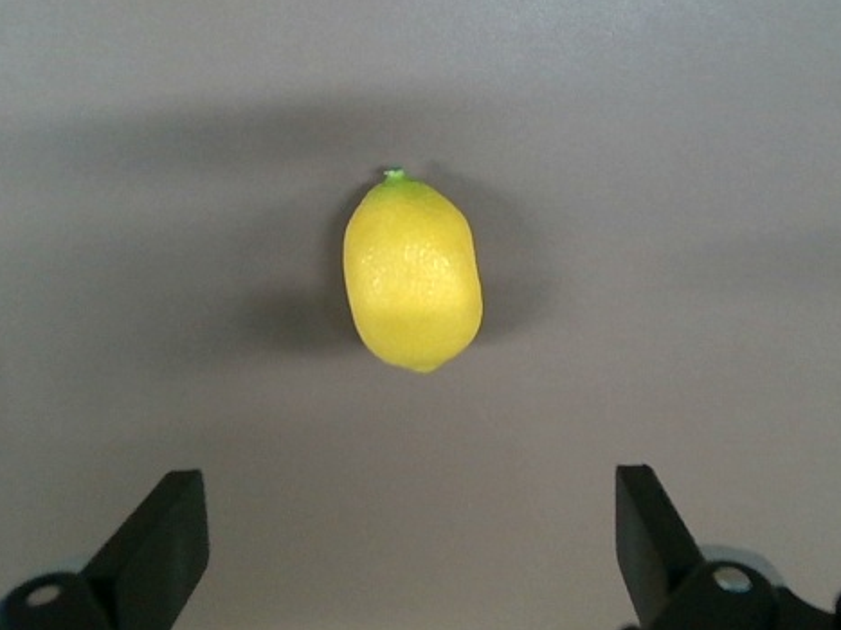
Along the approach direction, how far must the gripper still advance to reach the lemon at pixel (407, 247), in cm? Close to 13.4 cm.
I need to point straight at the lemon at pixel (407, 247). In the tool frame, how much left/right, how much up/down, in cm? Move 0.9 cm left and 3.4 cm up.
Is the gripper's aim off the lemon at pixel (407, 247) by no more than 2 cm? No
